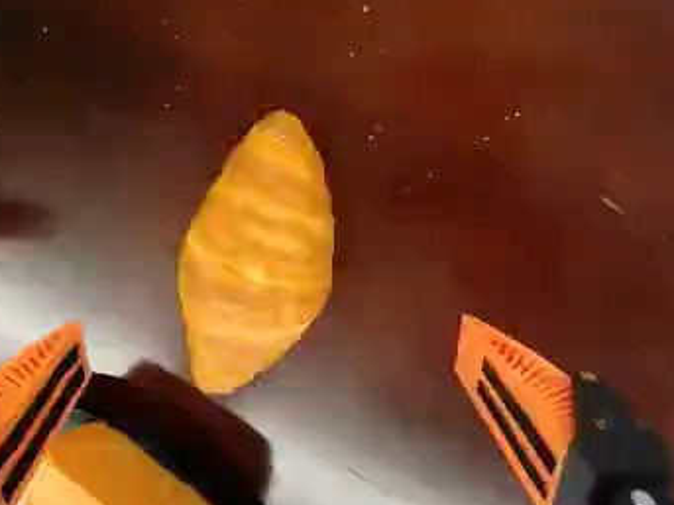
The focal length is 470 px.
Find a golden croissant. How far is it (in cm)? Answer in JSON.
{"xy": [256, 258], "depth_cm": 19.3}
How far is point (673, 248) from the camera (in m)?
0.177
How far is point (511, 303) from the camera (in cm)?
20.3
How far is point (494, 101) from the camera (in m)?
0.185
